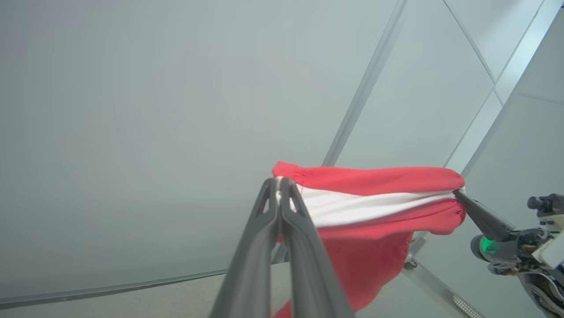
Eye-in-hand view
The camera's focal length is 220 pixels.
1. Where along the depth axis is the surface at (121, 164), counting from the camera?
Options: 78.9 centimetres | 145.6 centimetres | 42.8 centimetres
42.8 centimetres
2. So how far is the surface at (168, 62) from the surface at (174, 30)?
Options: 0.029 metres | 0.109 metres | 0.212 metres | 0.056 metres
0.056 metres
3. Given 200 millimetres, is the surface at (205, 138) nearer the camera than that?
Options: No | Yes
No
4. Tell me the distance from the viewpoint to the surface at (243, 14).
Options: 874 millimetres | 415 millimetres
415 millimetres
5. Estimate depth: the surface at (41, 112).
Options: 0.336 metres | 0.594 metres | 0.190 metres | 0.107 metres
0.336 metres
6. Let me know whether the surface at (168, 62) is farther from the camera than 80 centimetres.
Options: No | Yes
No
